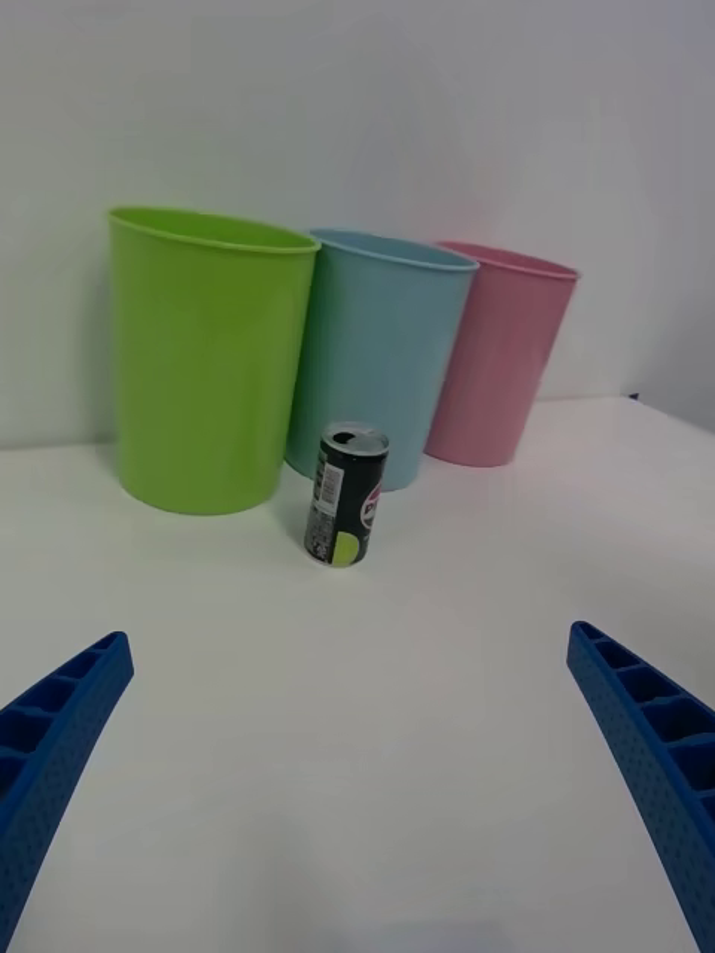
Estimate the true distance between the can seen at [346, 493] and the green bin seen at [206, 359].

5.6 inches

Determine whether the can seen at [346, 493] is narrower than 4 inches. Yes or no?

yes

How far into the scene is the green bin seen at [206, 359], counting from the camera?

16.9 inches

